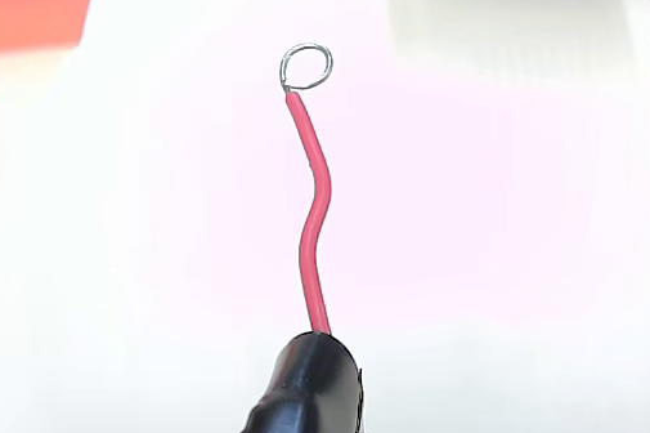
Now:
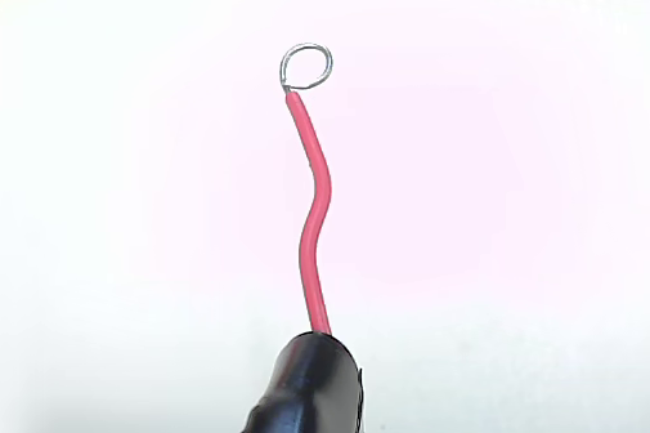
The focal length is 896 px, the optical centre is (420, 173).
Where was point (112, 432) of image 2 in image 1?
out of view
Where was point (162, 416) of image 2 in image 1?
out of view
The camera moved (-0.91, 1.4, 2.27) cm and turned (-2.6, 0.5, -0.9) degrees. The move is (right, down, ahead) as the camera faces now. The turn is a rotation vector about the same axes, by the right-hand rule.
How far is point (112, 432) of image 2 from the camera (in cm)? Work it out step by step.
Same point in image 1: out of view, so can't triangulate
Depth: about 21.0 cm
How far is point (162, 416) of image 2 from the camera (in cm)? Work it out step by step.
Same point in image 1: out of view, so can't triangulate
Depth: about 21.2 cm
